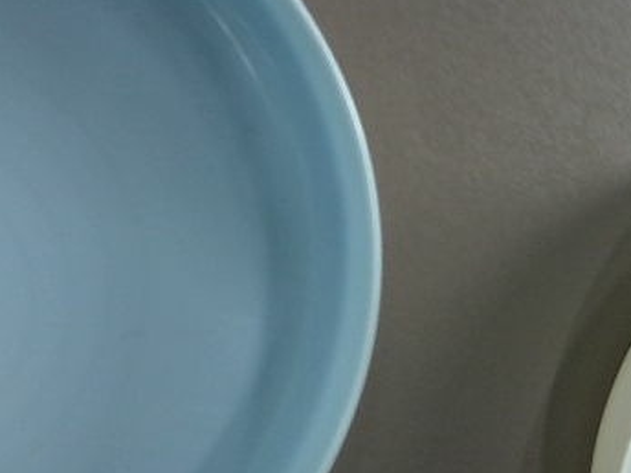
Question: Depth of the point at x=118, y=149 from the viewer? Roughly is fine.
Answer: 175 millimetres

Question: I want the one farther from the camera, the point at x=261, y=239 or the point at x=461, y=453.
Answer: The point at x=461, y=453

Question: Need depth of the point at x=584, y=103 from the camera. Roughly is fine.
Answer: 213 millimetres

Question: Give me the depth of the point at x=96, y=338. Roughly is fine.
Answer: 182 millimetres

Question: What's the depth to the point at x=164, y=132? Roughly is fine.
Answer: 177 millimetres

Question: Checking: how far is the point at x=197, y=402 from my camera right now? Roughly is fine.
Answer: 192 millimetres

